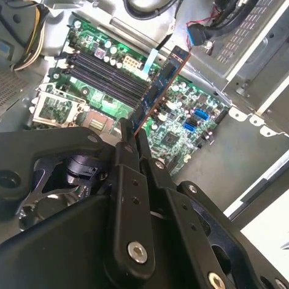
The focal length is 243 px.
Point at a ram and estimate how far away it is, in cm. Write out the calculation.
Location: (160, 83)
Opposite edges: (132, 127), (183, 50)
Size in pixels = √((183 − 132)² + (127 − 50)²) = 92 px
Physical size ≈ 5.5 cm
Distance from the camera = focal length × physical size ÷ size in pixels = 243 × 5.5 ÷ 92 = 14.5 cm
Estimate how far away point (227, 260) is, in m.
0.089
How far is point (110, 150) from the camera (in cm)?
12.2
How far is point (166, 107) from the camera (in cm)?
33.0
